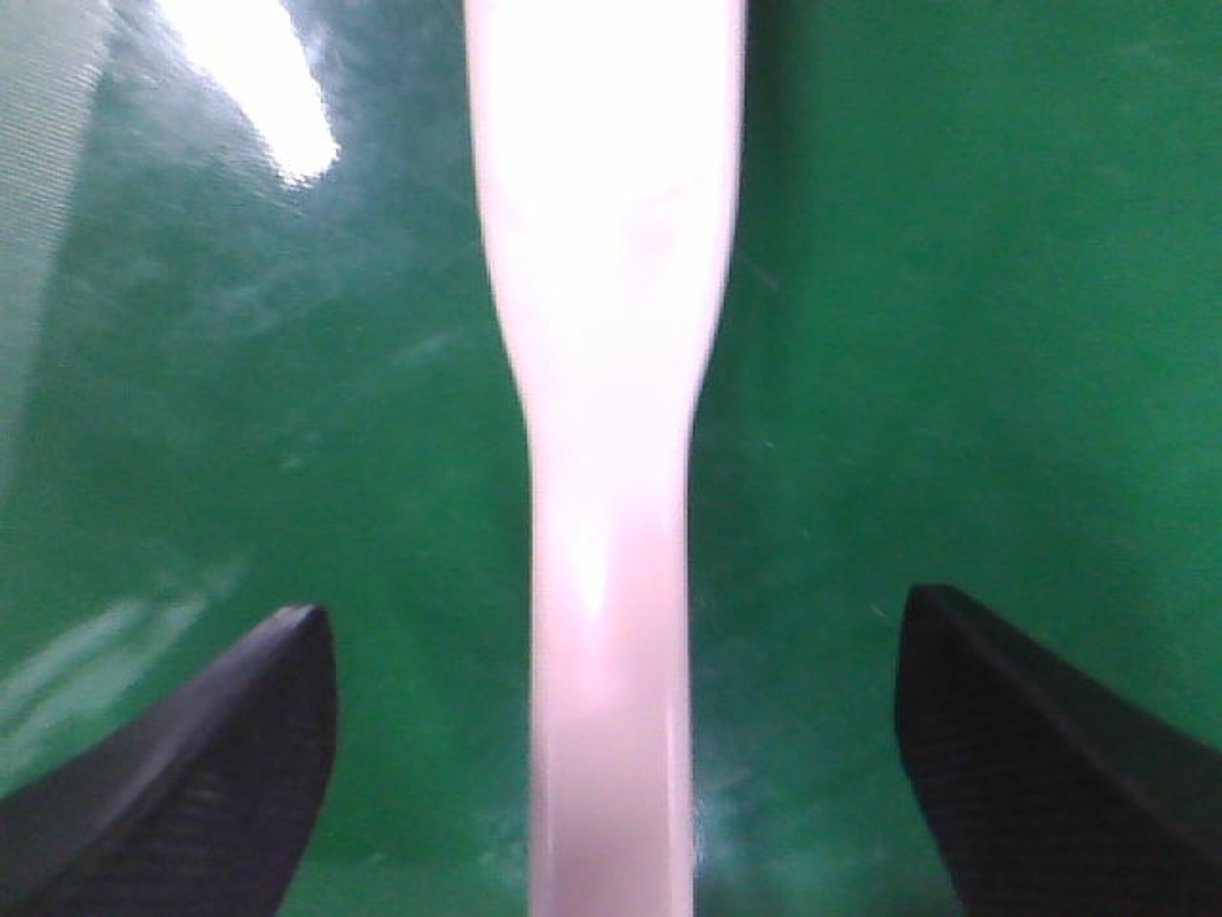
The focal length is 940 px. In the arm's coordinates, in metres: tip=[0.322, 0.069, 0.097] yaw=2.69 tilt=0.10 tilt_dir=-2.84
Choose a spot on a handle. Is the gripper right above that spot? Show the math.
Handle: pixel (608, 383)
Spot straight below the gripper: (599, 578)
Offset right in the image ≈ 0.002 m
Offset up in the image ≈ 0.029 m
Image right, in the arm's axes = (cos(yaw), sin(yaw)) = (cos(2.69), sin(2.69)) = (-0.900, 0.436)
Image up, in the arm's axes = (-sin(yaw), cos(yaw)) = (-0.436, -0.900)
Move = offset right × image right + offset up × image up = 0.002 × (-0.900, 0.436) + 0.029 × (-0.436, -0.900) = (-0.014, -0.025) m
Target = tip + move = (0.322, 0.069) + (-0.014, -0.025) = (0.308, 0.044) m
Distance to move = √((-0.014)² + (-0.025)²) = 0.029 m
Lined up (within 0.02 m)? 0.029 ≥ 0.02, so no
